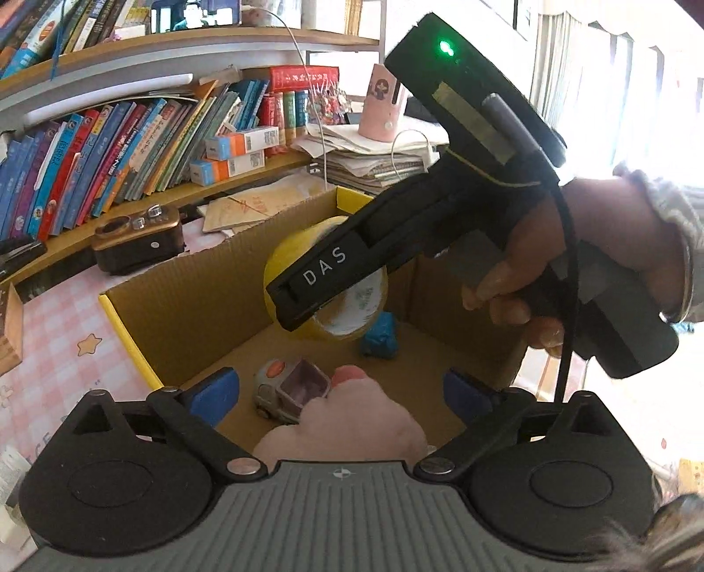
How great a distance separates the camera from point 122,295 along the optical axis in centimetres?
18.4

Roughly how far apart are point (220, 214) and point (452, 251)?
46.4 cm

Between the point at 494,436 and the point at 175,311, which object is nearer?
the point at 494,436

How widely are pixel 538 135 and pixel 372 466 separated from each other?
121 millimetres

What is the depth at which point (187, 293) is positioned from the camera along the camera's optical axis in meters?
0.228

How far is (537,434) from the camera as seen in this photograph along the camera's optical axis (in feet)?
0.256

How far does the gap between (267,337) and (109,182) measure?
1.395 ft

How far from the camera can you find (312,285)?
0.443 ft

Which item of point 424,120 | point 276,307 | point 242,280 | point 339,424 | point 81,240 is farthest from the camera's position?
point 424,120

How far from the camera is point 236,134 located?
21.41 inches

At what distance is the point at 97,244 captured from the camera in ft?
1.163

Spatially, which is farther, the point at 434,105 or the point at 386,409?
the point at 386,409

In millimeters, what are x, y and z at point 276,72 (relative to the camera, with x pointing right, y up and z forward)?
(-142, 494, 610)

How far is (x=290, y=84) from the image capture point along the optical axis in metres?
0.643

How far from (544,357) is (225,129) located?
25.86 inches

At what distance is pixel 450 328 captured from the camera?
301 millimetres

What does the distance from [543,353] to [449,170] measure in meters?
0.286

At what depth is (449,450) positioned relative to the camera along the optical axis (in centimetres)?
6.5

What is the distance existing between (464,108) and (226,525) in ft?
0.438

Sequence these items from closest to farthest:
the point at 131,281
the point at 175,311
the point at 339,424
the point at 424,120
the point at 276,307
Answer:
the point at 276,307, the point at 339,424, the point at 131,281, the point at 175,311, the point at 424,120

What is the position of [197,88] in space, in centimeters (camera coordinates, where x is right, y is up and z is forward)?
(-27.9, 40.0, 51.1)

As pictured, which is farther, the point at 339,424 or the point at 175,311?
the point at 175,311

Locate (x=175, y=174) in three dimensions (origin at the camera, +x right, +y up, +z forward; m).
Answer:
(-0.310, 0.224, 0.537)
